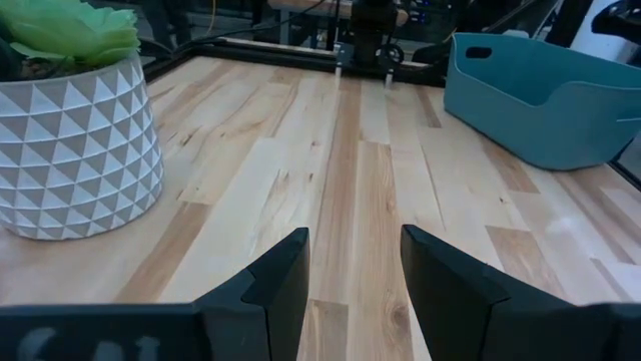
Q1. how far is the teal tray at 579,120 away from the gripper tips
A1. 40.6 centimeters

